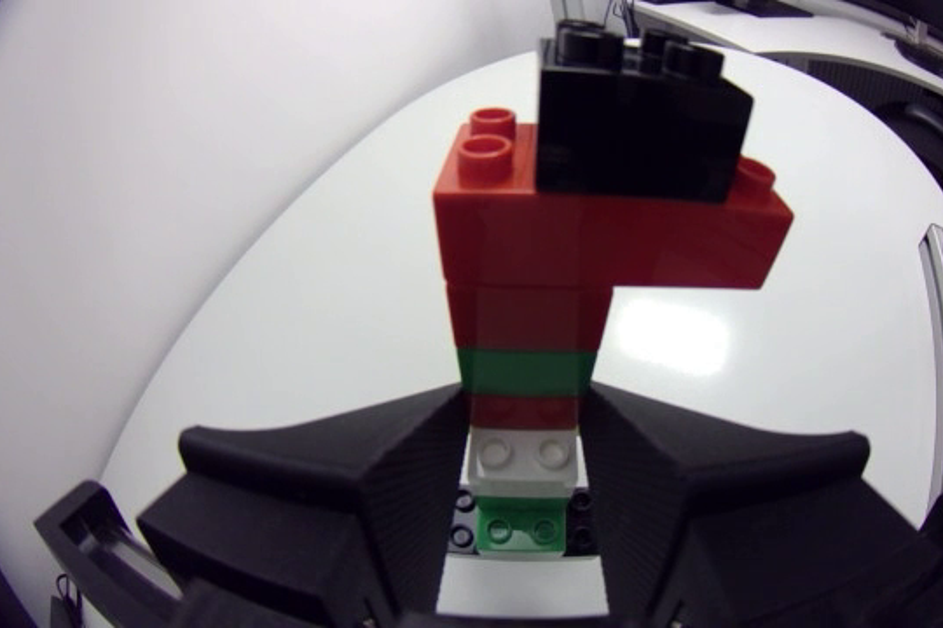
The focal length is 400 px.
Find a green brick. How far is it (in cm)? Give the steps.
Location: (530, 374)
Edges: (459, 371), (590, 375)
Apparent size = √((590 - 459)² + (375 - 371)²) = 131 px
Real size ≈ 3.1 cm
Distance from the camera = focal length × real size / apparent size = 400 × 3.1 / 131 = 9.5 cm
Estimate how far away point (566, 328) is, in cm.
7.9
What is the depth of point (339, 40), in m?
0.551
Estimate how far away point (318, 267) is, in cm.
44.4
